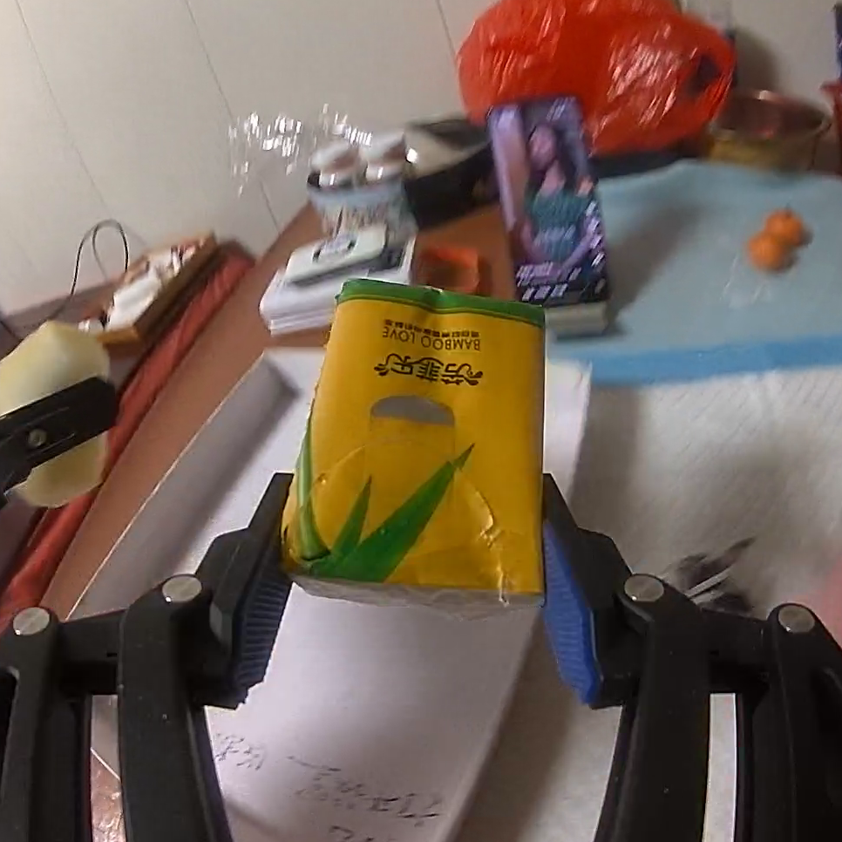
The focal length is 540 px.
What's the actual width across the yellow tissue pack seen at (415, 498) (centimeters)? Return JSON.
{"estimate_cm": 5.0}

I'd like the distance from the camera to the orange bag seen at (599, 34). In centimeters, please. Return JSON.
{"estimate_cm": 46.0}

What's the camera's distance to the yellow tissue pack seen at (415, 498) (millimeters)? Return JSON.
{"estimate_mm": 101}

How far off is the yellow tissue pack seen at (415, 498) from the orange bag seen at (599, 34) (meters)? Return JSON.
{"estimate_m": 0.535}

